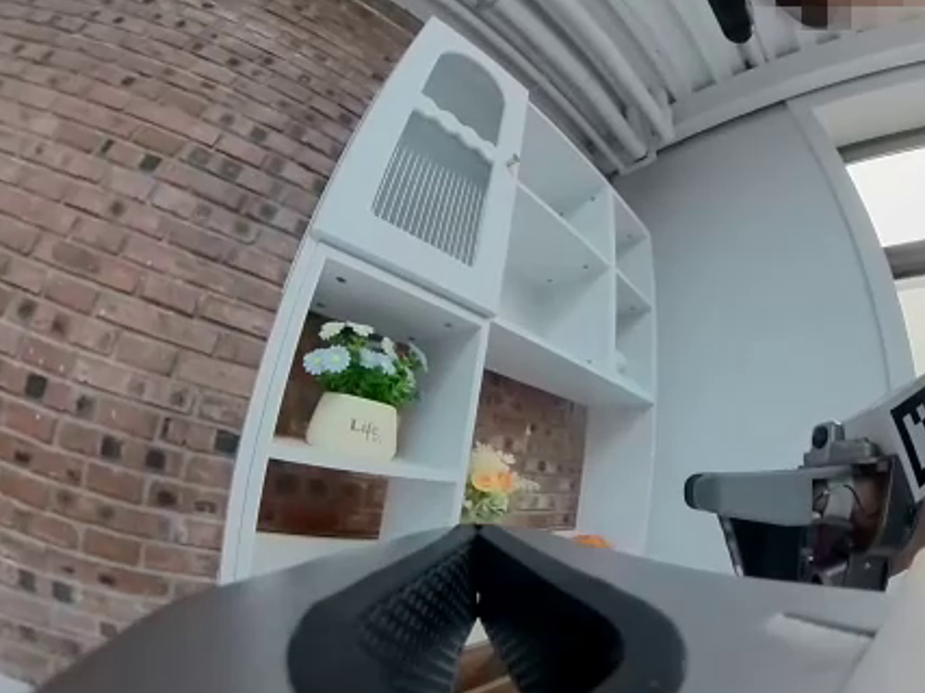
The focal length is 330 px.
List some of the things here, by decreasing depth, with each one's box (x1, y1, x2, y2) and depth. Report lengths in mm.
white cabinet: [487, 106, 654, 405]; 898 mm
potted flower plant: [464, 444, 537, 524]; 534 mm
white cabinet: [221, 236, 487, 580]; 520 mm
white shelf cabinet: [221, 22, 656, 580]; 506 mm
white cabinet: [314, 22, 526, 312]; 473 mm
potted flower plant: [303, 321, 427, 461]; 442 mm

